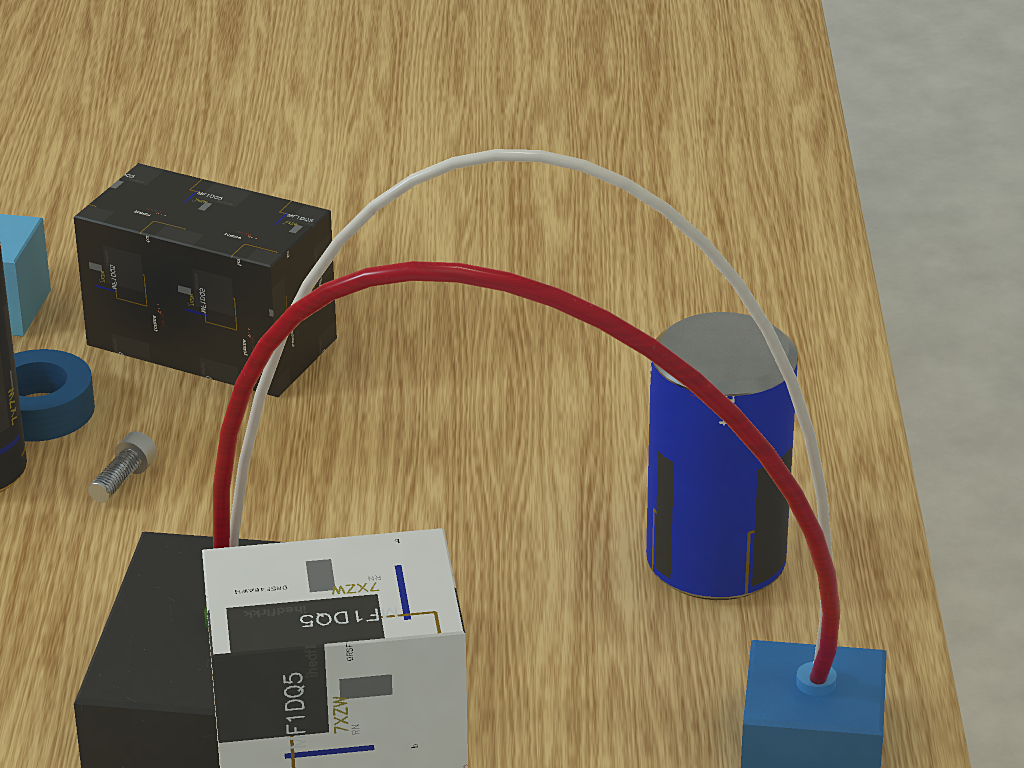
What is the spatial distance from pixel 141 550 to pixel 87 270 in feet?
0.78

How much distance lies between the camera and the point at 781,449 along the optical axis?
4.296 ft

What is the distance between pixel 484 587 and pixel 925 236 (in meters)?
1.60

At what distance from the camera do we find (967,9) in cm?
329.5

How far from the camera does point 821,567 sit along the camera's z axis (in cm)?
114.7

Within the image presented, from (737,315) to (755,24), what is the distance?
21.87 inches

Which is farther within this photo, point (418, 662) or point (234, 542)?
point (234, 542)

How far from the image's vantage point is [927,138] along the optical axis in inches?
119.80

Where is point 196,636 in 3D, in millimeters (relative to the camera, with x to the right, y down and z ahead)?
(-138, 110, 1262)

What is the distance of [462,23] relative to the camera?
184.5cm

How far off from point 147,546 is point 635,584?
0.23 m

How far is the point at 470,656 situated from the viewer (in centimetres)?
131.3

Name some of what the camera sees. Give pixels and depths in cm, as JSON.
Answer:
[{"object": "bolt", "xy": [124, 465], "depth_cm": 141.6}]

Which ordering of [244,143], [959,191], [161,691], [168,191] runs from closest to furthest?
[161,691] → [168,191] → [244,143] → [959,191]

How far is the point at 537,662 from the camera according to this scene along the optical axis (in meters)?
1.31

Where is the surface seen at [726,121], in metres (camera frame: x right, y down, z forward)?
(0.129, -0.157, 1.734)

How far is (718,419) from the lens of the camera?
1285mm

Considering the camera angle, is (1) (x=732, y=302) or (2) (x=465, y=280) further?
(1) (x=732, y=302)
